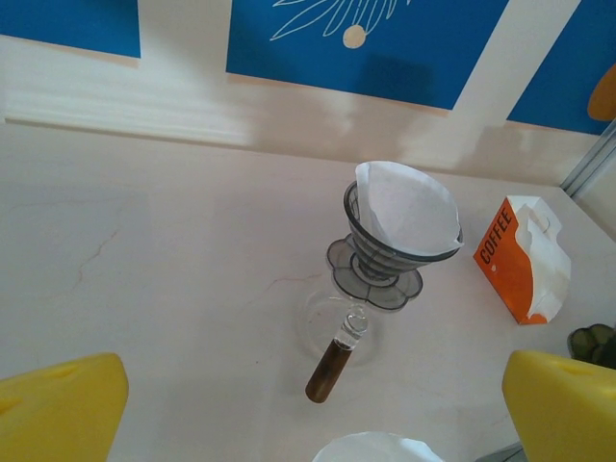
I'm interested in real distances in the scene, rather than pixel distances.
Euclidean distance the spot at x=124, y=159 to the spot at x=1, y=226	19.2 cm
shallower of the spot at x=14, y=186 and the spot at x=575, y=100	the spot at x=14, y=186
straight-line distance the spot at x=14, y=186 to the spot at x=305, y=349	43.2 cm
